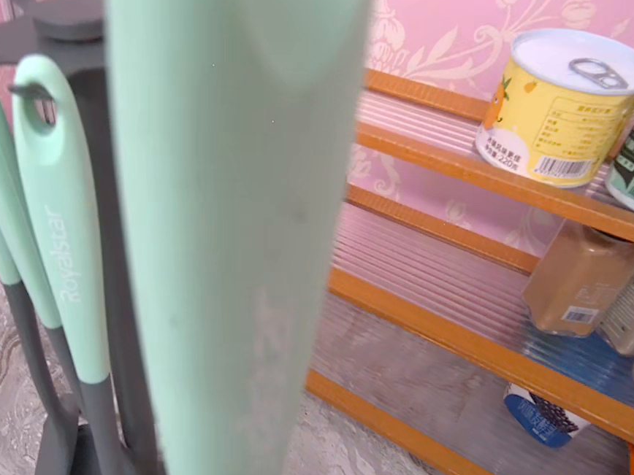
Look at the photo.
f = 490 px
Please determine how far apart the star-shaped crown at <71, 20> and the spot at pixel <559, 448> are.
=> approximately 56.9cm
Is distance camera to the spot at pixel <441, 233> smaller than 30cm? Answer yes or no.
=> no
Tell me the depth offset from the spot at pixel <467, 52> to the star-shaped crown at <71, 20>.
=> approximately -36.9cm
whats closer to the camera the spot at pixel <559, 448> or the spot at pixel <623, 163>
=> the spot at pixel <623, 163>
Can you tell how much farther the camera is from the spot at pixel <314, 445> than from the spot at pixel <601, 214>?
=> approximately 17.9cm
